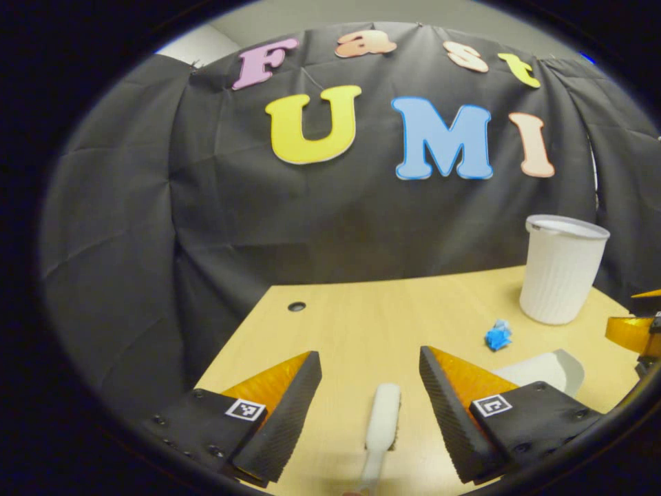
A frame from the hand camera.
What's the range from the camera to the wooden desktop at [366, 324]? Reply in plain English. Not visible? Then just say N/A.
The wooden desktop at [366, 324] is at a depth of 21.3 inches.

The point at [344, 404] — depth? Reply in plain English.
The camera is separated from the point at [344, 404] by 11.3 inches.

